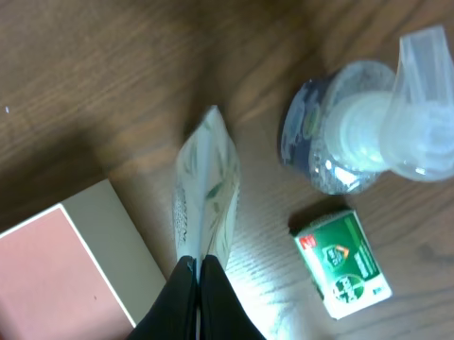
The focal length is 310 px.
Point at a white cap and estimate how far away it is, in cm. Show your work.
Position in the image: (430, 136)
Endpoints: (420, 180), (449, 53)
Size in pixels = sqrt((449 - 420)**2 + (180 - 53)**2) = 130 px
True size ~ 4.8 cm
Distance = focal length * true size / size in pixels = 310 * 4.8 / 130 = 11.4 cm
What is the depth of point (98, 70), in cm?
28.0
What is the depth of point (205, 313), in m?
0.061
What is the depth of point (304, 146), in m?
0.200
